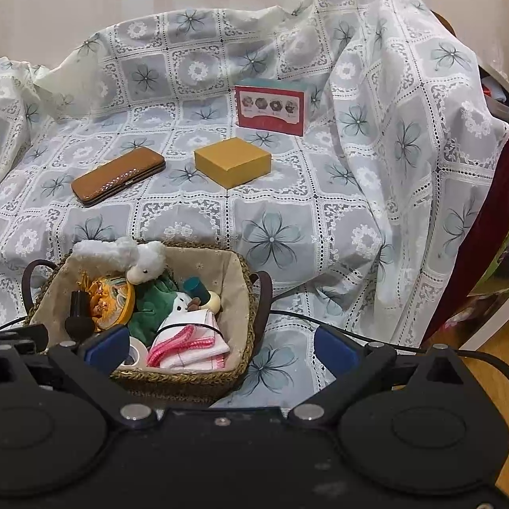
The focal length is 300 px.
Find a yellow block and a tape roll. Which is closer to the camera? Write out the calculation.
Yellow block: at (233, 161), depth ~ 40.7 cm
Tape roll: at (138, 358), depth ~ 29.5 cm
Comparison: 29.5 < 40.7
Closer: tape roll
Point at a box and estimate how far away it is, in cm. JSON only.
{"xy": [277, 106], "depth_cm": 50.3}
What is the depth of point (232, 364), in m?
0.26
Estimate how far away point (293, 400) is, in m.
0.24
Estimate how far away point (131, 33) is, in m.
0.50
